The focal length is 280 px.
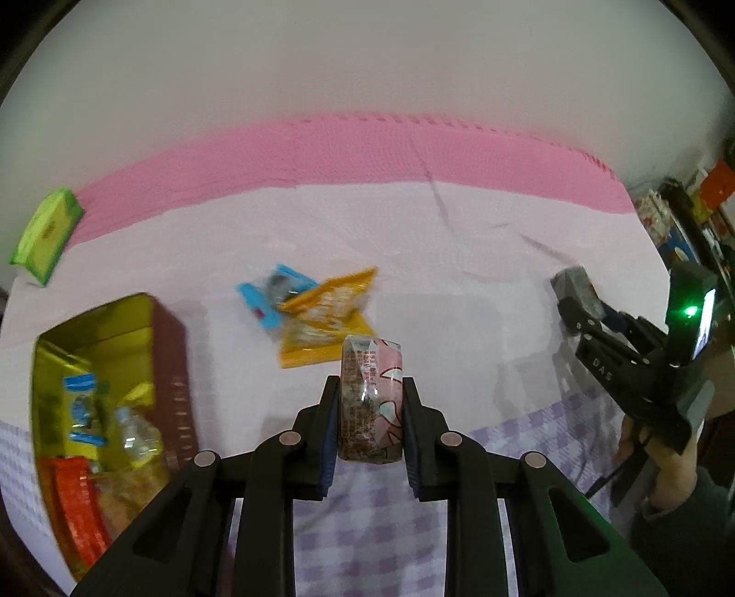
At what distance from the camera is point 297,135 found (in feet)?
1.055

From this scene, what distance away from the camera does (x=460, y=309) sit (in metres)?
0.227

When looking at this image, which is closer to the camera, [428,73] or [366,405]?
[366,405]

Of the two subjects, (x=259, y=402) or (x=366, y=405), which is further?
(x=259, y=402)

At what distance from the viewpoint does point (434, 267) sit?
0.243 metres

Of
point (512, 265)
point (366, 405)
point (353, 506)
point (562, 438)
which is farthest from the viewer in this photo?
point (512, 265)

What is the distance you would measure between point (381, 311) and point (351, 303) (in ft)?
0.125

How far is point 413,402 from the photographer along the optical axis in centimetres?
9.9

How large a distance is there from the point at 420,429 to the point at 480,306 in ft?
0.563

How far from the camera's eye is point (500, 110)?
0.987ft

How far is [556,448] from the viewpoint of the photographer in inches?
7.01

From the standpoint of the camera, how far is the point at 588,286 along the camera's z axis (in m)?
0.207

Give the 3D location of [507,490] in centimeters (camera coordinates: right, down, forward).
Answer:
(4.0, 5.2, 6.2)

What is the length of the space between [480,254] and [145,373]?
32.3 cm

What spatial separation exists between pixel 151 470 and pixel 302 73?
445 mm

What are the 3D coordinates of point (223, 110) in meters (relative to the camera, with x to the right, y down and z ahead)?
(-0.207, -0.287, 0.290)

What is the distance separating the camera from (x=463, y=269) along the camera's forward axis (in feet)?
0.803
